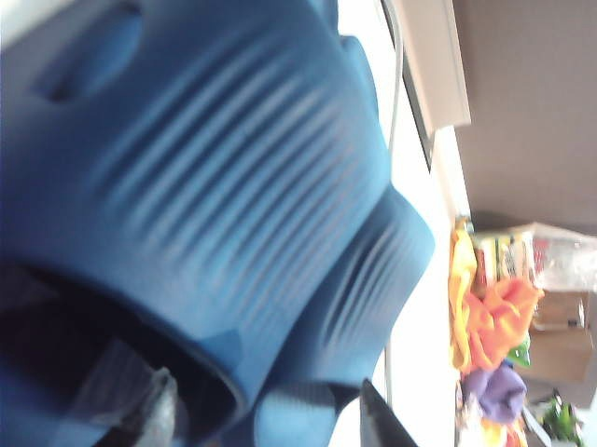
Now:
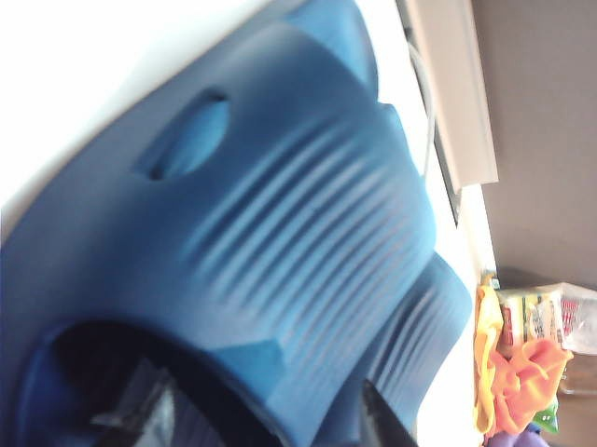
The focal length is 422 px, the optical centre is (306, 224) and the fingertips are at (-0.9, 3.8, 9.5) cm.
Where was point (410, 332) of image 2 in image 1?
[370, 271]
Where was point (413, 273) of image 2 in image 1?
[366, 205]
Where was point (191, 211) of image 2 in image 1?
[99, 136]
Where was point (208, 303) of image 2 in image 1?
[124, 241]
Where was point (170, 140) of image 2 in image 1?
[75, 56]
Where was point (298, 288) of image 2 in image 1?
[231, 223]
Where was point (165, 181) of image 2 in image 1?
[69, 102]
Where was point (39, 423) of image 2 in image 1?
out of view
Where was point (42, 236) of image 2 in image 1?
out of view
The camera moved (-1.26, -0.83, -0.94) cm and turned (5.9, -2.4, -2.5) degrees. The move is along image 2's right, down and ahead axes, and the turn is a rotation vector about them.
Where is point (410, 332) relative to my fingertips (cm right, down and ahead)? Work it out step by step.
Match in image 1: (370, 271)
Lens distortion: small
Corrected for the turn = (370, 271) rotated by (-5.9, 2.4, 2.5) degrees = (386, 319)
Disparity in x = 386 - 410 = -24 px
Pixels from centre = 386 - 306 = 80 px
Depth = (focal length * move right - pixels from centre * move ahead) / disparity = (422 * (-1.26) - 80 * (-0.94)) / (-24) = (-531.72 - (-75.2)) / (-24) = -456.52 / (-24) = 19.0 cm
Right of the camera = (x - centre x) * depth / focal length = (410 - 306) * 19.0 / 422 = 4.7 cm
Down from the camera = (y - centre y) * depth / focal length = (332 - 224) * 19.0 / 422 = 4.9 cm
From the fingertips = (right, down, depth) - fingertips = (4.7, 4.9, 19.0) - (-0.9, 3.8, 9.5) = (5.6, 1.1, 9.5) cm
Would the fingertips close on that exact spot? no
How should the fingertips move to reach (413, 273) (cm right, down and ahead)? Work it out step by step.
Match in image 1: (366, 205)
Lens distortion: small
Corrected for the turn = (366, 205) rotated by (-5.9, 2.4, 2.5) degrees = (384, 252)
Disparity in x = 384 - 413 = -29 px
Pixels from centre = 384 - 306 = 78 px
Depth = (focal length * move right - pixels from centre * move ahead) / disparity = (422 * (-1.26) - 78 * (-0.94)) / (-29) = (-531.72 - (-73.32)) / (-29) = -458.4 / (-29) = 15.8 cm
Right of the camera = (x - centre x) * depth / focal length = (413 - 306) * 15.8 / 422 = 4.0 cm
Down from the camera = (y - centre y) * depth / focal length = (273 - 224) * 15.8 / 422 = 1.8 cm
From the fingertips = (right, down, depth) - fingertips = (4.0, 1.8, 15.8) - (-0.9, 3.8, 9.5) = (4.9, -2.0, 6.3) cm
Would the fingertips close on that exact spot? no
